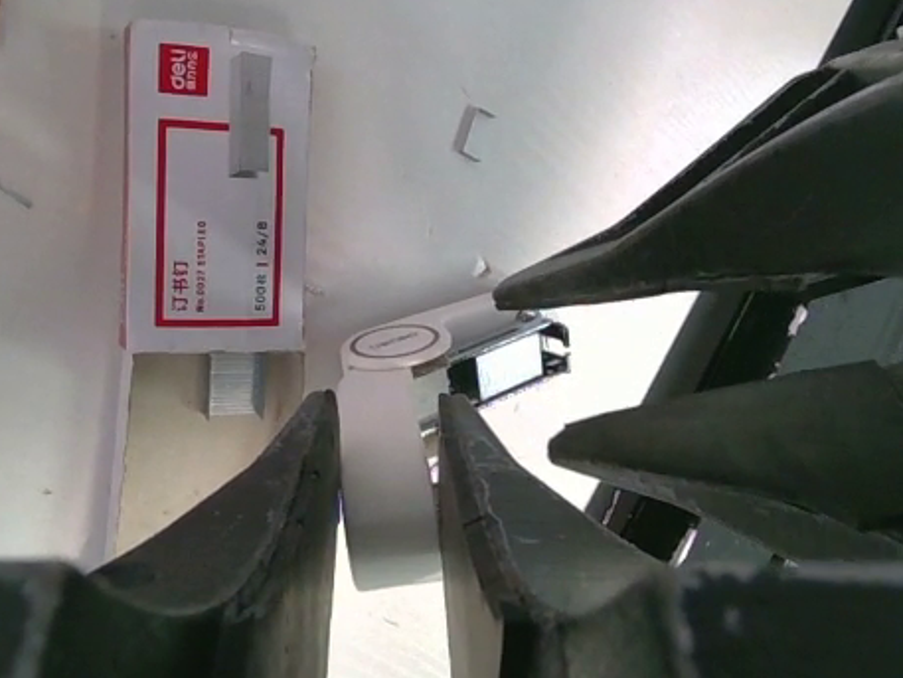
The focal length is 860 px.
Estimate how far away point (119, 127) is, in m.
0.182
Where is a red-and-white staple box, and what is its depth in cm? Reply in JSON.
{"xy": [208, 208], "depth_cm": 17.8}
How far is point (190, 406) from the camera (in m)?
0.195
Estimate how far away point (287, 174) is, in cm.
18.5
